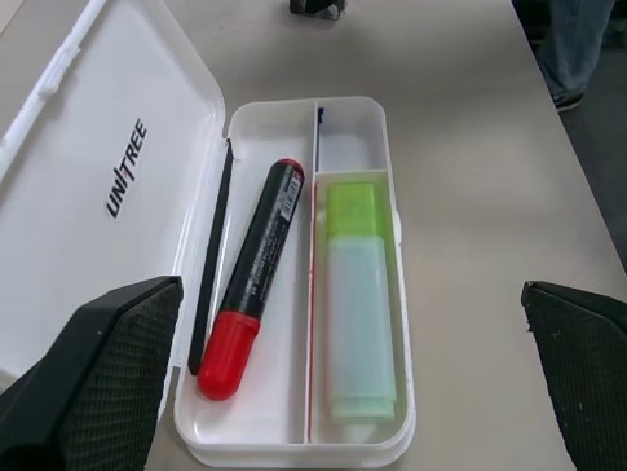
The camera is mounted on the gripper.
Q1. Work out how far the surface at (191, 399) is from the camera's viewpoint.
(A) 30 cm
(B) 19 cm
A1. (B)

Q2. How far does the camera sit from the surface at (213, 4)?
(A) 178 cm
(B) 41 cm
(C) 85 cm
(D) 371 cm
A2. (B)

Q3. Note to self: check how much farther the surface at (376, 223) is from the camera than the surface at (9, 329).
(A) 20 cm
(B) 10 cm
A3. (B)

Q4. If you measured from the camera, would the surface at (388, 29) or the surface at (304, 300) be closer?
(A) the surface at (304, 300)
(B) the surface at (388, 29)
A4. (A)

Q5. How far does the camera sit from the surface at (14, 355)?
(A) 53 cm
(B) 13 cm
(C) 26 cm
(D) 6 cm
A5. (B)

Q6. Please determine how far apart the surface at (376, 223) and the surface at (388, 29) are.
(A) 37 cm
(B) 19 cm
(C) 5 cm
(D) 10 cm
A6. (B)

